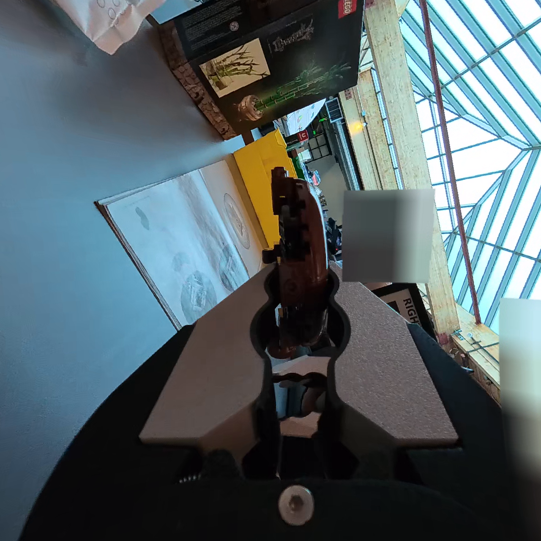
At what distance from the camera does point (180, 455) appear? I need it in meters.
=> Approximately 0.061 m.
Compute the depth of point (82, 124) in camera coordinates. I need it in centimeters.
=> Approximately 21.0 cm.
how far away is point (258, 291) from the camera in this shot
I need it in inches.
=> Approximately 4.4 in.
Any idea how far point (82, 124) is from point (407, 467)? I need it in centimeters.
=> Approximately 24.4 cm.
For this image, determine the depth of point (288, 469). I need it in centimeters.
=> Approximately 29.2 cm.
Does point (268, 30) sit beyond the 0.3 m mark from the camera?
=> Yes.
